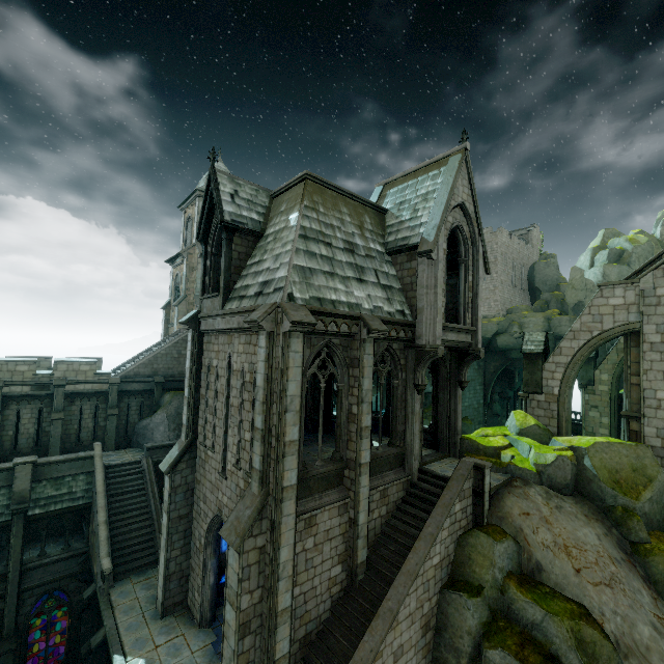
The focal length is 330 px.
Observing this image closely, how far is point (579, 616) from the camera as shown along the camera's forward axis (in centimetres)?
995

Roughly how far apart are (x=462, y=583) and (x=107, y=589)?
15218mm

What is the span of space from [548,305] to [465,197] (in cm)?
3352

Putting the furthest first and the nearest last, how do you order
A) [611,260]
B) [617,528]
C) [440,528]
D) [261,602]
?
1. [611,260]
2. [617,528]
3. [440,528]
4. [261,602]

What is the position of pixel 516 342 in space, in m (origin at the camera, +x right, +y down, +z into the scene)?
(21.88, 1.29, 39.44)

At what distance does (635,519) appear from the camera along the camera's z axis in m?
12.5

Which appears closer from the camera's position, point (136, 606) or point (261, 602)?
point (261, 602)

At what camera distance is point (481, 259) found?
54.5 ft

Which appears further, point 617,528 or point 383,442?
point 383,442

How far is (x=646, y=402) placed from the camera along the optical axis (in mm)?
15227

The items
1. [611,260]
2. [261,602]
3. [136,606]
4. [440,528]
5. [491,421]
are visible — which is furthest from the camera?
[491,421]

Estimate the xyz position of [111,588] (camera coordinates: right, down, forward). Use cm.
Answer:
(-1025, 1193, 1543)

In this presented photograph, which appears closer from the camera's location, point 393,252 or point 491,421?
point 393,252

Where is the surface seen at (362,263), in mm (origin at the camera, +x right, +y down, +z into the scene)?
(1284, -2895, 13930)

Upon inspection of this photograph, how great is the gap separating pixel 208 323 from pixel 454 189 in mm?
12561

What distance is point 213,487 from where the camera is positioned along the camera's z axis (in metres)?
13.3

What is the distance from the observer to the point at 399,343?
14328 mm

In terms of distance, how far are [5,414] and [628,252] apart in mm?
51323

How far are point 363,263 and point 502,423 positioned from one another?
140ft

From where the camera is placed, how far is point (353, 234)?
14453 millimetres

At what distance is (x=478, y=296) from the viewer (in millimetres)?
16328

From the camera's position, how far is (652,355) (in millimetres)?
15203

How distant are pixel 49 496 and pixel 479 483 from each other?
21.5 m
